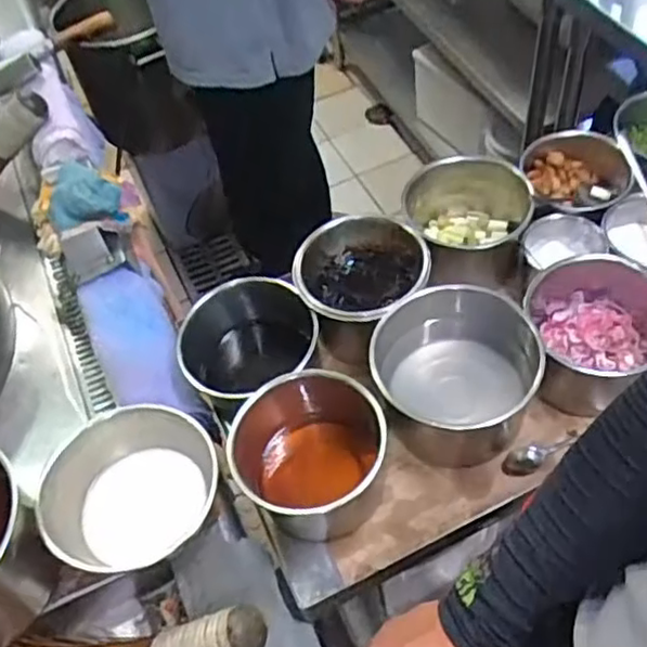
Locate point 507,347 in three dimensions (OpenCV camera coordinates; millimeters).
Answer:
(209, 27, 785)

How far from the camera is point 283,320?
0.870 meters

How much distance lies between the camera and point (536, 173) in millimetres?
923

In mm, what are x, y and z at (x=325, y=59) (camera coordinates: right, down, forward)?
(10, -900, 2440)

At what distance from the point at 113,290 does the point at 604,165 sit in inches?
27.23

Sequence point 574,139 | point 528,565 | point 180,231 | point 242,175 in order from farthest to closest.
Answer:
point 180,231 > point 242,175 > point 574,139 > point 528,565

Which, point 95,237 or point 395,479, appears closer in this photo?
point 395,479

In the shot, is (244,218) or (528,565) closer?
(528,565)

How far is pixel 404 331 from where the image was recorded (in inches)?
31.07

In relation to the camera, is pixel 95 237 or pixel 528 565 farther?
pixel 95 237

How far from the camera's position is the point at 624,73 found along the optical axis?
1.368m

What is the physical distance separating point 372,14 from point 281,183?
86.4cm

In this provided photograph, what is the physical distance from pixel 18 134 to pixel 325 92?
1.656 m

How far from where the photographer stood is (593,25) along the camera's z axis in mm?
1276

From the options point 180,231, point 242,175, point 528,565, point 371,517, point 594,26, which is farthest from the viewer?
point 180,231

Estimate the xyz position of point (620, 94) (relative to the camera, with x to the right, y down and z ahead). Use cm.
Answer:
(57.2, -43.9, 135.0)

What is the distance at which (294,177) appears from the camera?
1499 mm

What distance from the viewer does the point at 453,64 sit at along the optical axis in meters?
1.855

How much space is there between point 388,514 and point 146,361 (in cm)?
35.6

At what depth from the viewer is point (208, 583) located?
0.692 metres

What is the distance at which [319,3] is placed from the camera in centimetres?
121.7

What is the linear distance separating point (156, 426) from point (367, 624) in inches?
25.28

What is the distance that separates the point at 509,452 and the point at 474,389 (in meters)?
0.081
